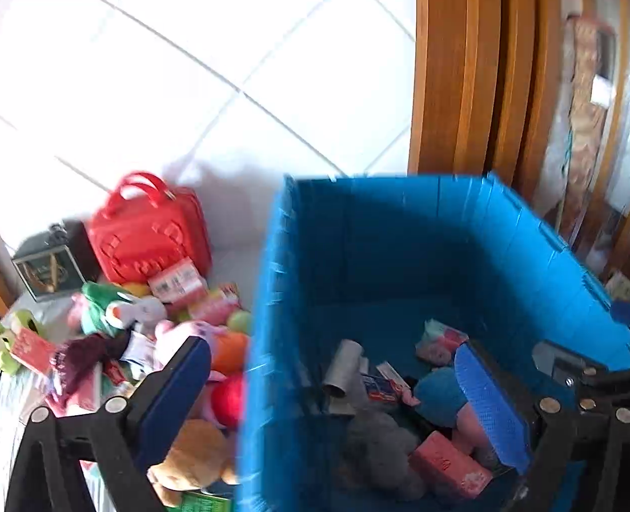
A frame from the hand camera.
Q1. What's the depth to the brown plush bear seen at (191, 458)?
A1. roughly 321 millimeters

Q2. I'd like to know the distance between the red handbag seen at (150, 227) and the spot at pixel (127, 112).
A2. roughly 310 millimeters

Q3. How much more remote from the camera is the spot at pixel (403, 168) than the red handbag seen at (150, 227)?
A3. roughly 276 millimeters

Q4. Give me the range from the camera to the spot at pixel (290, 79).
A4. roughly 685 millimeters

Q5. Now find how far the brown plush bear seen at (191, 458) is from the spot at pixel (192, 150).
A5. roughly 694 millimeters

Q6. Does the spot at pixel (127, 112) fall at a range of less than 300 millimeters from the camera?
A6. no

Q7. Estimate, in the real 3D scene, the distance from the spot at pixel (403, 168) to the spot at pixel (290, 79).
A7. roughly 449 millimeters

